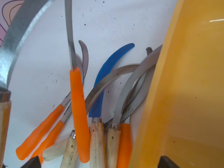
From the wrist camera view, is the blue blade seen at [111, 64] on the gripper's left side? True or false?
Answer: false
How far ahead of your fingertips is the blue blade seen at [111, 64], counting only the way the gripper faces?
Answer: 19.1 cm
